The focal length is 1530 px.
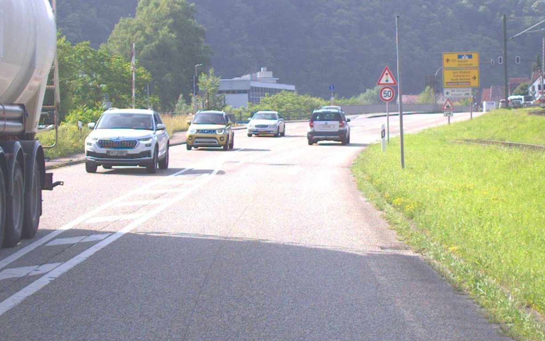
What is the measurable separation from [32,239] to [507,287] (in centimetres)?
724

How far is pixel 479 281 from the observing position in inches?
537

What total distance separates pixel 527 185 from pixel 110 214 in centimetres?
725

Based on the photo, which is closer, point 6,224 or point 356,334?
point 356,334

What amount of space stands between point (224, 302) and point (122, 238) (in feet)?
20.0

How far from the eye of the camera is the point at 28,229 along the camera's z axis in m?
18.2

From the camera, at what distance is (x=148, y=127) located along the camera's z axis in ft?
131

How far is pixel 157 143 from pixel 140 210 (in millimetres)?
16667

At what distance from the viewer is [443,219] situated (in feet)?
63.2

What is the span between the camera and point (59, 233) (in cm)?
1866

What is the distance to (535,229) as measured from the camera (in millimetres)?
16436

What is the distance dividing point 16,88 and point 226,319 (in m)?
7.92

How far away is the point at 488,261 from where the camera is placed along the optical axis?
47.0 ft

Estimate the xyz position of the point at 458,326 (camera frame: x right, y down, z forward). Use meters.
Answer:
(1.36, 1.12, 11.21)

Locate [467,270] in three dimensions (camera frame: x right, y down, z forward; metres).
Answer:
(1.84, 0.93, 14.50)

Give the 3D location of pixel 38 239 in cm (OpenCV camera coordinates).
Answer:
(-272, 80, 1778)

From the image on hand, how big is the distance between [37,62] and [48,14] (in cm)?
60

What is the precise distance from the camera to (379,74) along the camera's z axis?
5860cm

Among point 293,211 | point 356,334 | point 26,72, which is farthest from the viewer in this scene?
point 293,211

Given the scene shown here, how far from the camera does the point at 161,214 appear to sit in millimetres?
22703

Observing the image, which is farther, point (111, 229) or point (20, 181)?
point (111, 229)

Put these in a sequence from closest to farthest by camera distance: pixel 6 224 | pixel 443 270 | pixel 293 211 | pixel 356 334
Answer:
pixel 356 334, pixel 443 270, pixel 6 224, pixel 293 211
